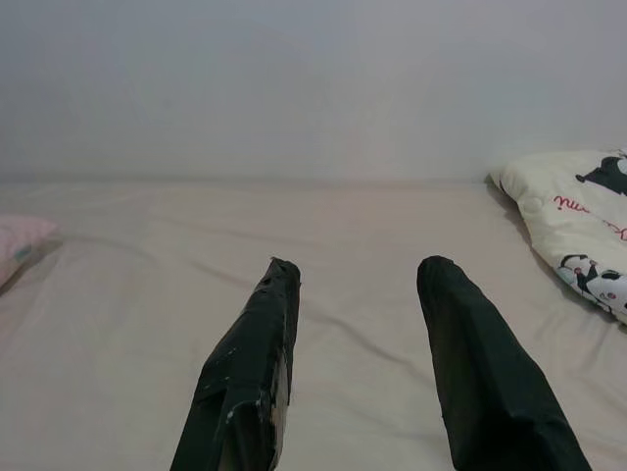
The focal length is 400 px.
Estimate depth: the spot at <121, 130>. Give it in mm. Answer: 878 millimetres
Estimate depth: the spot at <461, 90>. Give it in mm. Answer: 850 millimetres
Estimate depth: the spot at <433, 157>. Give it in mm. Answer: 937 millimetres
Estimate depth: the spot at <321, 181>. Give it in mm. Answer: 963 millimetres
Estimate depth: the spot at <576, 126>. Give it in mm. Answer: 903 millimetres
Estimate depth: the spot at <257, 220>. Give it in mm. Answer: 836 millimetres
